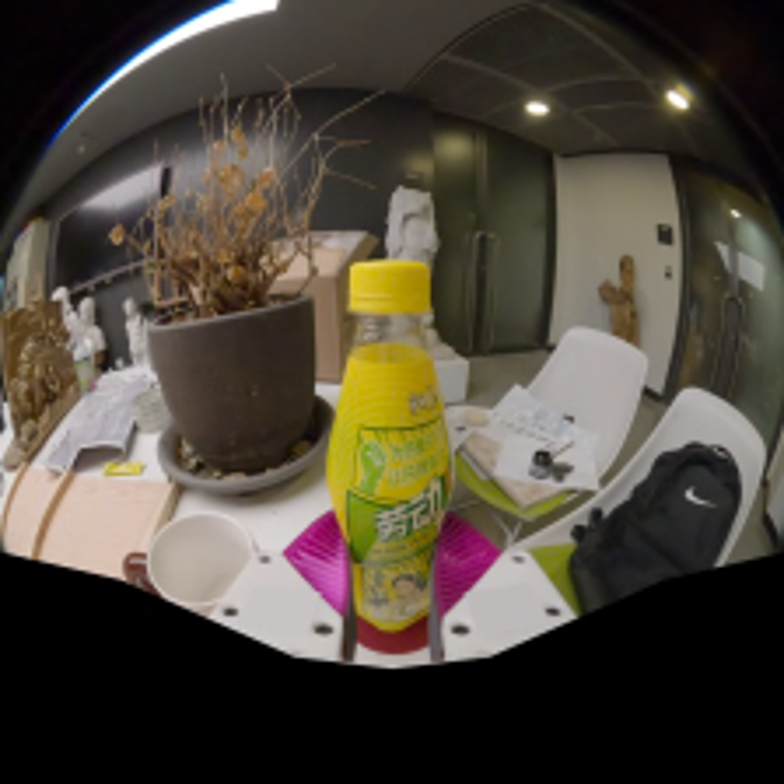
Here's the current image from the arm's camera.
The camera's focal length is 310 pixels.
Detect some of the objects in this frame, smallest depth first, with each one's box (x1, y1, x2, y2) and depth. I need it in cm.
white mug: [122, 511, 259, 616]; 16.9 cm
dark plant pot: [147, 298, 315, 472]; 28.8 cm
plant saucer: [158, 396, 332, 497]; 42.0 cm
cardboard box: [273, 231, 378, 382]; 57.1 cm
white chair: [458, 326, 648, 542]; 85.4 cm
beige notebook: [462, 434, 564, 511]; 85.6 cm
white paper sheet: [483, 385, 598, 490]; 95.7 cm
white statue: [385, 186, 438, 266]; 181.4 cm
brown wooden sculpture: [598, 256, 640, 346]; 219.8 cm

